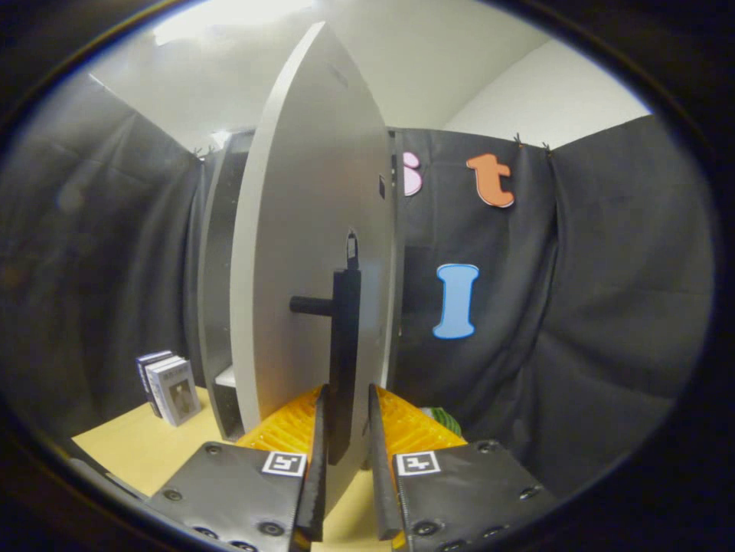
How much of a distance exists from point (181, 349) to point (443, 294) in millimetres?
1185

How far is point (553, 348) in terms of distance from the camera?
29.72 inches

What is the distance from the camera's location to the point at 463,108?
5.279ft

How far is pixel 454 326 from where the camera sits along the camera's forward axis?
2.804ft

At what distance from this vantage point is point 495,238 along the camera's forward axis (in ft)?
2.794

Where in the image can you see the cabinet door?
(310,253)

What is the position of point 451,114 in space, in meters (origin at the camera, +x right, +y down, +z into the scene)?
(0.811, -1.755, 1.806)

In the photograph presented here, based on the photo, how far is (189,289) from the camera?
91.6 cm

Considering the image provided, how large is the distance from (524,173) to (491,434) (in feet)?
4.435

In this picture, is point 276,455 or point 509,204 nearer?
point 276,455

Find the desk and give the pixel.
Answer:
[142,448]

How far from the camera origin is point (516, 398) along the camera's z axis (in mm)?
842

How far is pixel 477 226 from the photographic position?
2.811 feet

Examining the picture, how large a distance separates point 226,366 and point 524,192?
1208 mm

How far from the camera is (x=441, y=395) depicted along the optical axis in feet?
2.823

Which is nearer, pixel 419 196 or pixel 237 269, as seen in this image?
pixel 237 269

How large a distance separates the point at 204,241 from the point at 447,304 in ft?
2.538

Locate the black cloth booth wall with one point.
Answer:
(586,307)

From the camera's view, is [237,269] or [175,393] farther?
[175,393]

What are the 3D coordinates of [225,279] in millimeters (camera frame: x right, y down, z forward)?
(-308, 6, 486)
